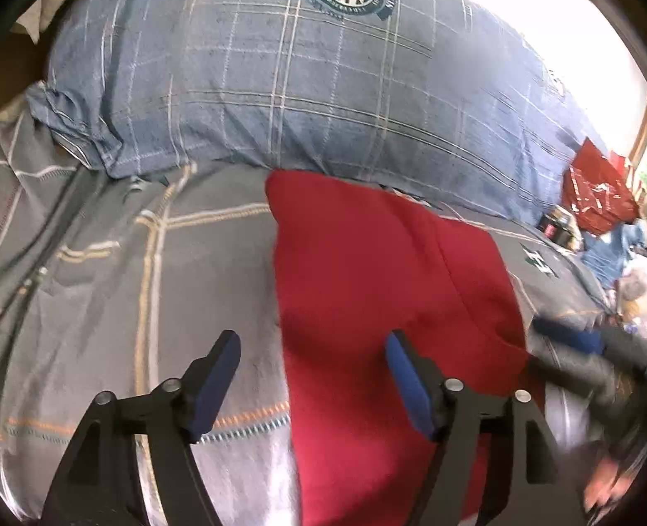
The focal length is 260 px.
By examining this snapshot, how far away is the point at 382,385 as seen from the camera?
0.12 m

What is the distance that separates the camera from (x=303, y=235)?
158 millimetres

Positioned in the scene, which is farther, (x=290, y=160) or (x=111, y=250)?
(x=290, y=160)

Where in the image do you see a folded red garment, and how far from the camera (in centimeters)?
(366, 285), 14.6 centimeters

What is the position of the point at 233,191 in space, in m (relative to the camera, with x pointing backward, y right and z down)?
(-0.288, -0.107, -0.086)

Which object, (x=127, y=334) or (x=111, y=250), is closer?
(x=127, y=334)

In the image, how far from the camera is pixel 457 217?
0.39 m

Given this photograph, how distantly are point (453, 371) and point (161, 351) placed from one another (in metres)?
0.19

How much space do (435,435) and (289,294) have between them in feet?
0.33

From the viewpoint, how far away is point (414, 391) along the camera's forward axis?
0.08m

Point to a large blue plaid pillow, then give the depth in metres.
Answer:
(303, 90), 0.298 metres

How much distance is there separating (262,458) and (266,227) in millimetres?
209

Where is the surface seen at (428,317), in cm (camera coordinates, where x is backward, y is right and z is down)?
(-14.6, 6.4, 3.3)

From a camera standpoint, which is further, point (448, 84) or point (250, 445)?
point (448, 84)

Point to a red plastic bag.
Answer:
[595, 197]

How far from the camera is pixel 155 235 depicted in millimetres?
217

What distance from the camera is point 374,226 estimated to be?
17.1 centimetres

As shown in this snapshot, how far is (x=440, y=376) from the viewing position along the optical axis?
0.08 metres

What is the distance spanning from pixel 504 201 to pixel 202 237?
1.883 ft

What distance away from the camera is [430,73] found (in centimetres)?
31.1

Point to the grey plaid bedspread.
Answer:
(95,285)
